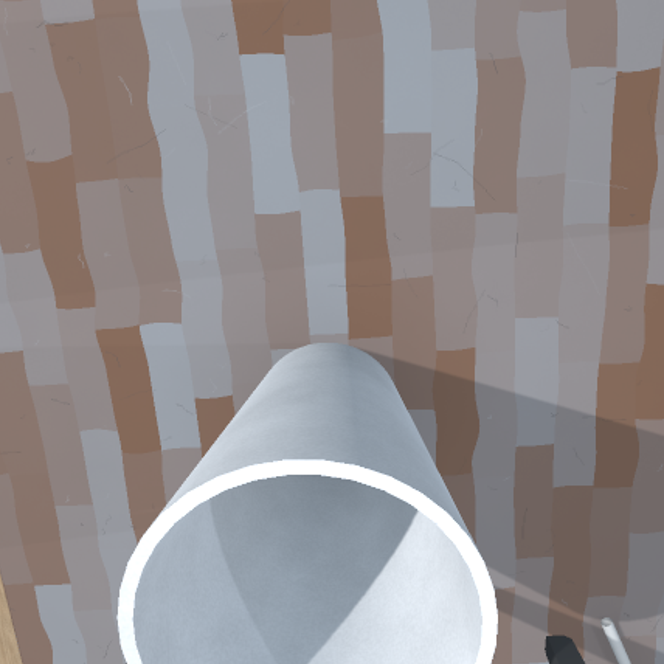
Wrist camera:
the cup at pixel (311, 582) camera distance - 18 cm
the surface at (486, 461) camera distance - 24 cm
the surface at (186, 135) camera distance - 21 cm
the surface at (75, 453) camera distance - 24 cm
the surface at (657, 61) camera distance - 20 cm
the surface at (391, 360) camera distance - 23 cm
depth of the surface at (283, 217) - 21 cm
